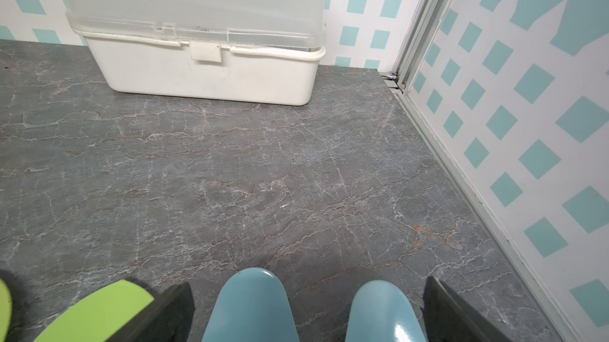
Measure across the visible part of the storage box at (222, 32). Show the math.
Real size ≈ 25.5 cm
Edge pixels: (76, 32), (323, 32)
Size in the image = 323 - 76 = 247 px
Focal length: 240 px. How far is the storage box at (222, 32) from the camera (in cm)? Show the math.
Distance = focal length * real size / size in the image = 240 * 25.5 / 247 = 24.8 cm
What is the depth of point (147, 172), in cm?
23.0
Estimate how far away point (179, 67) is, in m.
0.277
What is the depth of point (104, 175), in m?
0.220
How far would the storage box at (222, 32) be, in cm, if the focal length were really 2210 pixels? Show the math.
Distance = focal length * real size / size in the image = 2210 * 25.5 / 247 = 228.2 cm
